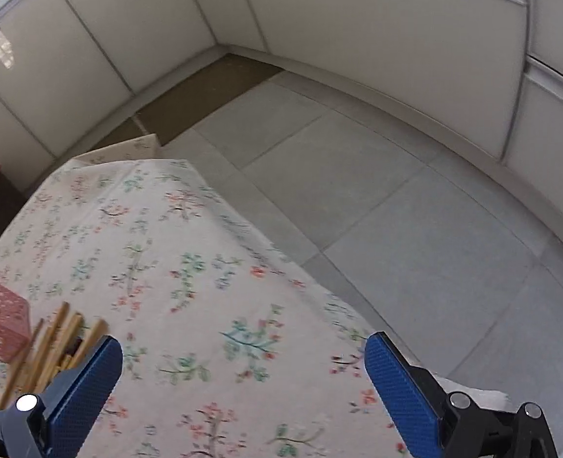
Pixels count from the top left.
As far as I can tell, the spot at column 462, row 219 is 19.1 in from the camera.
From the viewpoint of this photo, the spot at column 408, row 283 is 17.9 in away.
Between the spot at column 307, row 143 and the spot at column 280, row 358, the one lying at greater depth is the spot at column 307, row 143.
The z-distance from the camera to the spot at column 458, row 234 is 18.6 in.
Depth-wise, of the spot at column 443, row 374 and the spot at column 214, row 248, the nearer is the spot at column 214, row 248.
The real-world distance between the spot at column 214, row 248 and the spot at column 462, row 219 is approximately 18.1 in.
The straight-line distance between the spot at column 408, row 283 and the spot at column 280, row 358 is 13.4 in.
The actual distance between the spot at column 443, row 374 and the spot at column 458, row 234 is close to 9.5 in.
